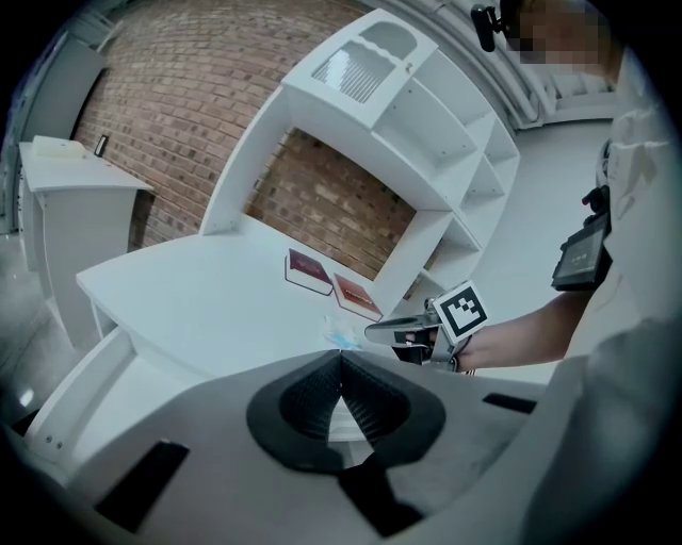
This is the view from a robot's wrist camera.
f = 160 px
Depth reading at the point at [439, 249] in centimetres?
Roughly 82.9 cm.
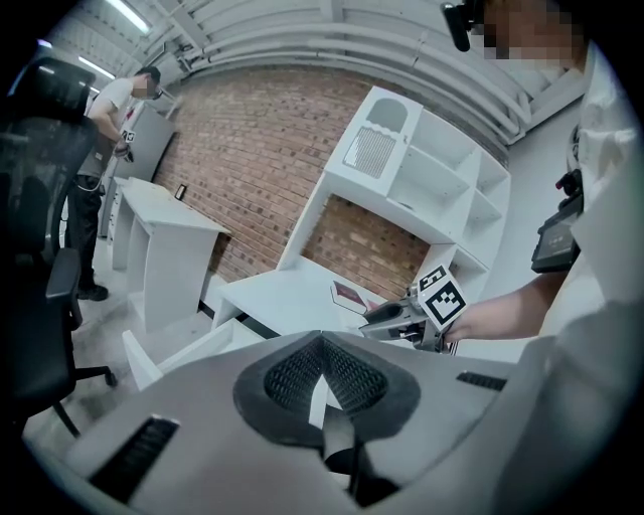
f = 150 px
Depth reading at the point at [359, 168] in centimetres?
Roughly 60.4 cm.
